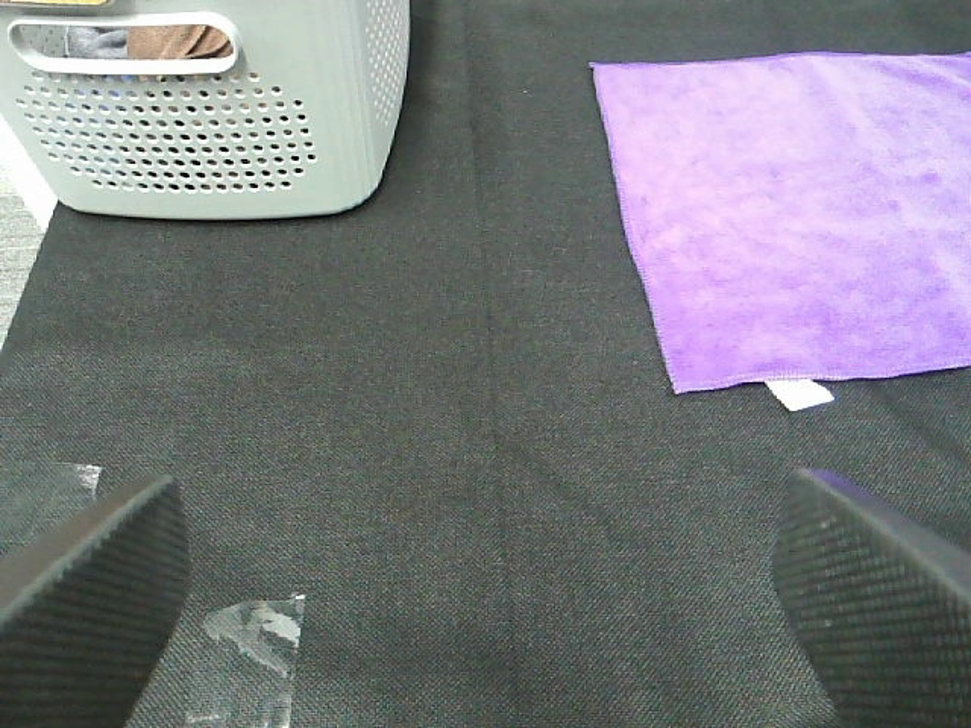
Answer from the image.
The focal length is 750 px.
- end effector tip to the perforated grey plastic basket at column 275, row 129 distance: 15.6 inches.
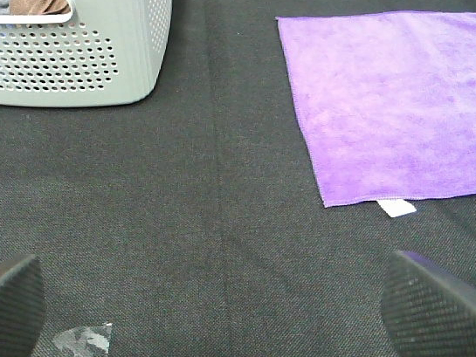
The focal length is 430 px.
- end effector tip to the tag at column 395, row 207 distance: 14.2 inches.
